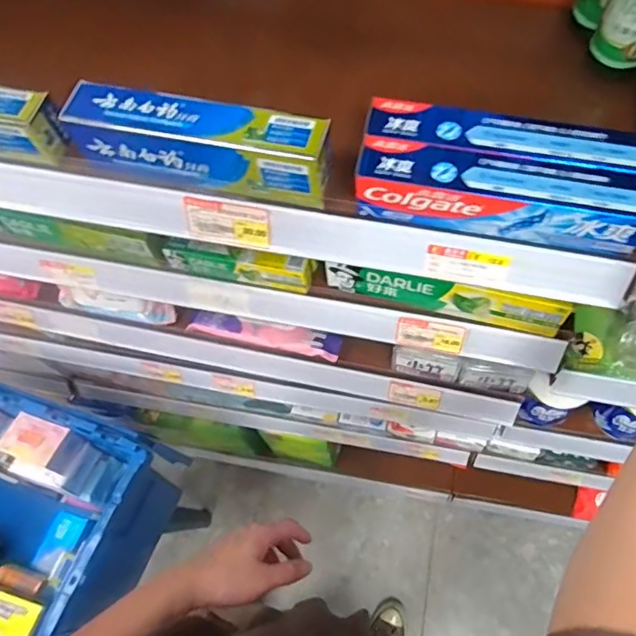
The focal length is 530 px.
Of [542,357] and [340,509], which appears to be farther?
[340,509]

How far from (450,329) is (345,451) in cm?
102.9

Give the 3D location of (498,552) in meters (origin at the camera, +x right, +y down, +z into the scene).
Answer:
(0.526, 0.678, 1.478)

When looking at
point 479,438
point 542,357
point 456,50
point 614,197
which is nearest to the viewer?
point 614,197

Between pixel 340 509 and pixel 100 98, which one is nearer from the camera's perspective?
pixel 100 98

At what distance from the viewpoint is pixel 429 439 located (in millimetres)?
1097

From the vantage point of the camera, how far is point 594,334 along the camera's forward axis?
1.941ft

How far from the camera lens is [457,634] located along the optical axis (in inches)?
57.49

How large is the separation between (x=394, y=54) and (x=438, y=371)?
1.354 feet

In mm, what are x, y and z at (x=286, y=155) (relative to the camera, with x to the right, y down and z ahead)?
(-20, -113, 373)

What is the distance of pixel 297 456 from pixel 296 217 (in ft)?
3.439

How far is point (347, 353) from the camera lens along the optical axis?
27.38 inches

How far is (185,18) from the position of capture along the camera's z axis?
66.4 cm

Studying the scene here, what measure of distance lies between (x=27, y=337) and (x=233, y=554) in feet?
2.250

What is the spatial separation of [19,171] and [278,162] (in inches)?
9.24

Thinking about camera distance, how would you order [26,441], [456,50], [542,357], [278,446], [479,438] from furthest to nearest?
1. [278,446]
2. [479,438]
3. [26,441]
4. [456,50]
5. [542,357]

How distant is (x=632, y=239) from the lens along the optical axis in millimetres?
355

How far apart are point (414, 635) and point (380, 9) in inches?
60.79

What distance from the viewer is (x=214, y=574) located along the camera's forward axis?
52.8 centimetres

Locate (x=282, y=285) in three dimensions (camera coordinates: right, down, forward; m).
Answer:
(-0.034, -0.034, 0.558)

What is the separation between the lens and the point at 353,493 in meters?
1.615

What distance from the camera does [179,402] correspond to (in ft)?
4.197

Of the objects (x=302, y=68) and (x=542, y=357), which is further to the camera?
(x=302, y=68)
